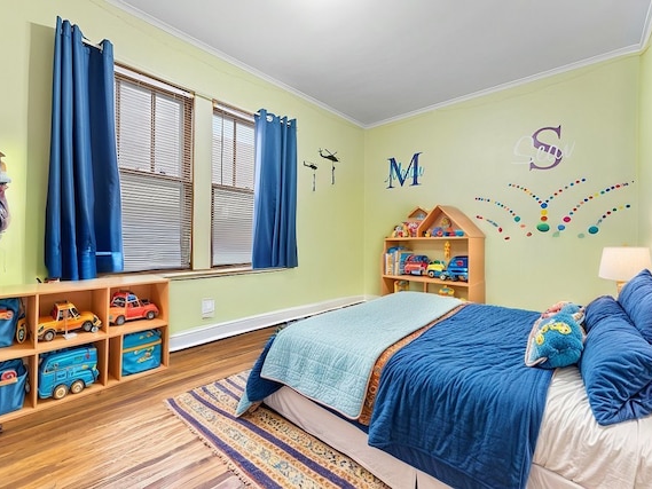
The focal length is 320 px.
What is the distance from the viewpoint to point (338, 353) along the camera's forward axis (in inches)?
59.8

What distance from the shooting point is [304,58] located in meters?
3.01

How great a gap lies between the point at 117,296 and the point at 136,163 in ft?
3.50

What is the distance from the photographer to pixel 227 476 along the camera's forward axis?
1376mm

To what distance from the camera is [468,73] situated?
3.15 metres

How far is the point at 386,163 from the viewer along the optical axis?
4.43m

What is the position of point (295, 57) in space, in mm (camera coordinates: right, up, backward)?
(-286, 1769, -2997)

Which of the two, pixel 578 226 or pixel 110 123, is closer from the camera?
pixel 110 123

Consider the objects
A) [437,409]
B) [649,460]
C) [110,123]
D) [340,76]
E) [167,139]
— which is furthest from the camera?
[340,76]

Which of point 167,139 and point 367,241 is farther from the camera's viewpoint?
point 367,241

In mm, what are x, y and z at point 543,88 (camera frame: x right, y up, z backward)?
(2219, 1584, -3124)

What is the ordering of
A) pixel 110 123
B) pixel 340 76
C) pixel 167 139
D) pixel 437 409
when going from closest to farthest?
pixel 437 409 < pixel 110 123 < pixel 167 139 < pixel 340 76

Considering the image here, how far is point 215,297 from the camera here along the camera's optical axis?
120 inches

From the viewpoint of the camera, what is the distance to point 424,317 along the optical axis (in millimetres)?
2007

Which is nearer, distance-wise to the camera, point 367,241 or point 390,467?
point 390,467

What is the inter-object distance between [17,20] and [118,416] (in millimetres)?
2495

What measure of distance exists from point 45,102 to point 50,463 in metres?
2.13

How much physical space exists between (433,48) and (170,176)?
2.57 metres

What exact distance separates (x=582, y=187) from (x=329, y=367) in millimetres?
3055

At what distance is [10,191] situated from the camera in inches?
79.6

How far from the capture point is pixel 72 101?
2.17 meters

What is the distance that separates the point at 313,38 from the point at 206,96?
109 centimetres

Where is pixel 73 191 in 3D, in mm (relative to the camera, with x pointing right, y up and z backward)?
(-1687, 353, -2179)
